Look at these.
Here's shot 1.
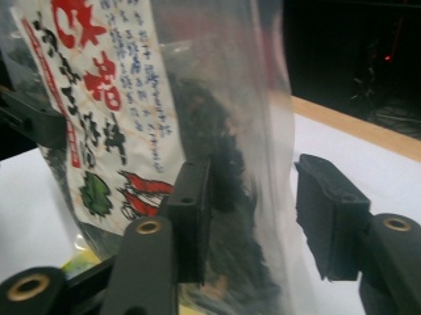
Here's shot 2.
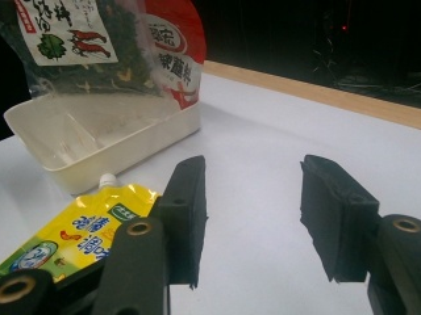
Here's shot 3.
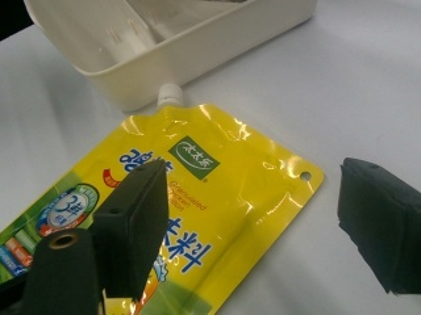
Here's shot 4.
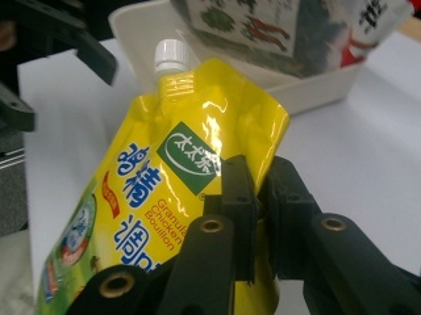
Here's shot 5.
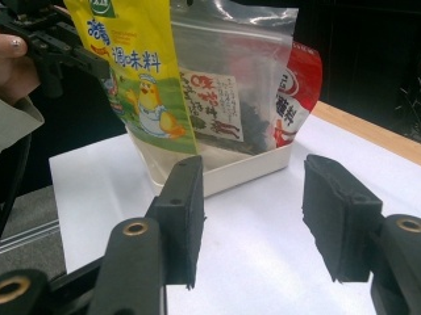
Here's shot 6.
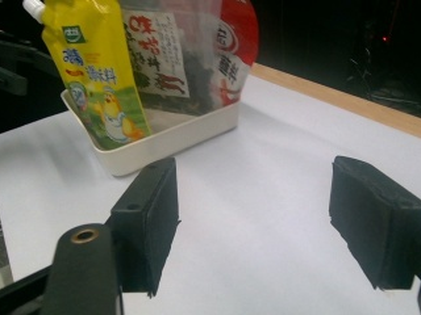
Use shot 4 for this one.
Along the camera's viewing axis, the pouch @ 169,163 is 103 millimeters out.
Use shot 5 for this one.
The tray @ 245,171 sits 414 millimeters from the camera.
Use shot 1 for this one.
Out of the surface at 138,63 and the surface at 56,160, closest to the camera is the surface at 138,63.
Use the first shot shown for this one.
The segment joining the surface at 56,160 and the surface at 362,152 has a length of 403 millimeters.
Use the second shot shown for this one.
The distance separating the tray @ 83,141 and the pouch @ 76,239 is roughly 177 millimeters.
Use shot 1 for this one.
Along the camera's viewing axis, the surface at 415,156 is 426 millimeters out.
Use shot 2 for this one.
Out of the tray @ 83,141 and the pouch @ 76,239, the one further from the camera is the tray.
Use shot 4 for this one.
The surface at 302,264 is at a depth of 76 millimeters.
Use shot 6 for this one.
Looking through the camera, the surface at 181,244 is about 301 millimeters away.
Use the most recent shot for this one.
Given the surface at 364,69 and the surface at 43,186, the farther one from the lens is the surface at 364,69.
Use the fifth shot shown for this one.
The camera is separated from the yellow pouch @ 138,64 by 284 millimeters.
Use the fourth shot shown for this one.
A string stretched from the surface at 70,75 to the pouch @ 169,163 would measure 351 millimeters.
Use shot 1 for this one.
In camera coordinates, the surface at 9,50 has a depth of 171 millimeters.
